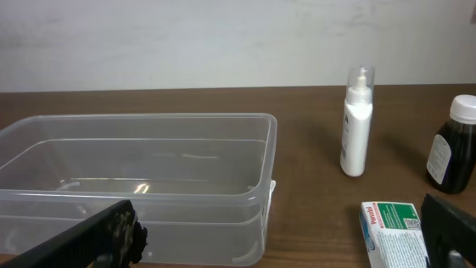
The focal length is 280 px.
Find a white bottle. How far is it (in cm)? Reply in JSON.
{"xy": [359, 107], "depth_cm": 30.8}
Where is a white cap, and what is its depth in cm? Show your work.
Position in the image: (468, 106)
Opposite edges: (465, 123), (471, 96)
Apparent size = √((471 - 465)² + (123 - 96)²) = 28 px
Actual size ≈ 2.9 cm
Depth = focal length · actual size / apparent size = 280 · 2.9 / 28 = 29.0 cm
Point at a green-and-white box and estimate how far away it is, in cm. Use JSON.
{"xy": [389, 218], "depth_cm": 25.7}
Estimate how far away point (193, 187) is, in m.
0.352
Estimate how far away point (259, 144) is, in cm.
31.2
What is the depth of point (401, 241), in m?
0.235
